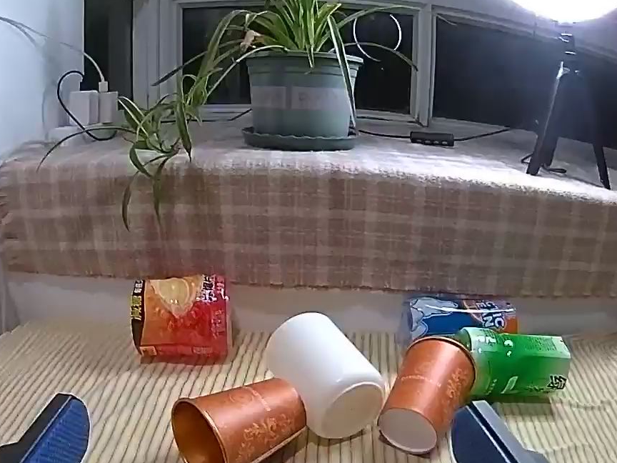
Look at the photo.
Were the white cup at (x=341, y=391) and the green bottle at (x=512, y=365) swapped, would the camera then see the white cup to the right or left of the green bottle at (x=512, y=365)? right
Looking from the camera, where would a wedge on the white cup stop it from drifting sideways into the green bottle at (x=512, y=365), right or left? right
